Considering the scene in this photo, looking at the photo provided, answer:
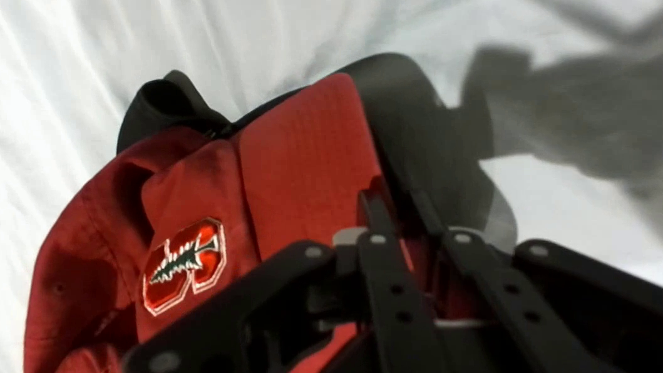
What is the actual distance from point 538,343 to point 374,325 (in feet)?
0.094

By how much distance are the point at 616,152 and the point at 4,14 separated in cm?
41.2

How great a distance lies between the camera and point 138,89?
28.6 cm

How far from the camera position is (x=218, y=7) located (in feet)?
0.845

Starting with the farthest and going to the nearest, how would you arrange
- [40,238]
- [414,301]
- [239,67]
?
[40,238] > [239,67] > [414,301]

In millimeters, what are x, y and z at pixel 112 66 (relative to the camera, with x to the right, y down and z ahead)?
(-154, -84, 316)

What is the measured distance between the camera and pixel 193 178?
0.208 m

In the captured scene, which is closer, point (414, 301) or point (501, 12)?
point (414, 301)

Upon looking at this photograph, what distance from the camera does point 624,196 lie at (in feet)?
0.701

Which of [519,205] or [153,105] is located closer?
[519,205]

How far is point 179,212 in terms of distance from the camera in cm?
21.0

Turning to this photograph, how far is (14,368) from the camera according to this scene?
74.4 centimetres

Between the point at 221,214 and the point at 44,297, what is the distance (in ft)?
0.374

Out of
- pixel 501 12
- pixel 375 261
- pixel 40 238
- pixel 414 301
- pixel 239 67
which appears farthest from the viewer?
pixel 40 238

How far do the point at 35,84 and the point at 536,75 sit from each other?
14.39 inches

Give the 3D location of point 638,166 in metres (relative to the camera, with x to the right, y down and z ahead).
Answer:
(0.133, -0.009, 0.205)

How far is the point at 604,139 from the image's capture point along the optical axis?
20.6cm

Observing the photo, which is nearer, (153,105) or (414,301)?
(414,301)

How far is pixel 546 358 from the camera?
3.07 inches

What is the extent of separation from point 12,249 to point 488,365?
60.0 centimetres

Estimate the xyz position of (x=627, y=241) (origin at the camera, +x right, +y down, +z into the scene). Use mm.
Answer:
(139, 26, 223)

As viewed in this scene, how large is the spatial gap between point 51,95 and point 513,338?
389mm

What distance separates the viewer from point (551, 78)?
20.3 centimetres
